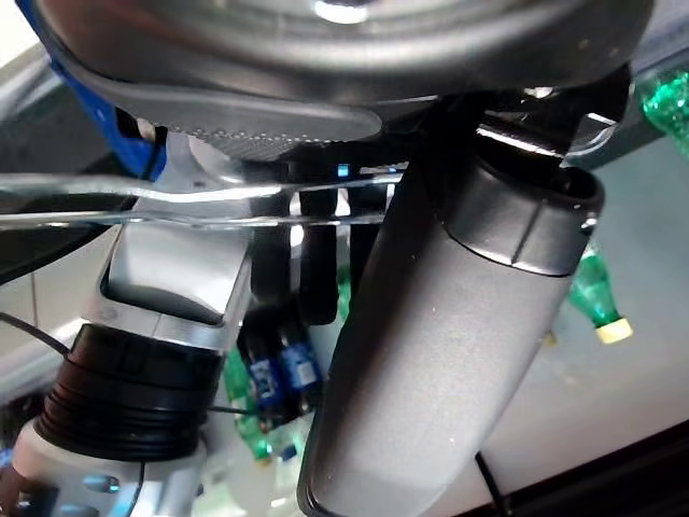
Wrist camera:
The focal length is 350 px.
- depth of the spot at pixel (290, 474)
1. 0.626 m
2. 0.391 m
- 1
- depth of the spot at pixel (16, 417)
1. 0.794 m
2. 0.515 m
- 2
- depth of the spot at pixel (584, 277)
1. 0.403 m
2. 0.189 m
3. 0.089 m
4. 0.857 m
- 1
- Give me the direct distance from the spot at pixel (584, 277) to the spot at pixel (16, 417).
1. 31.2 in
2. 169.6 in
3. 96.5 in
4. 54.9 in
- 1
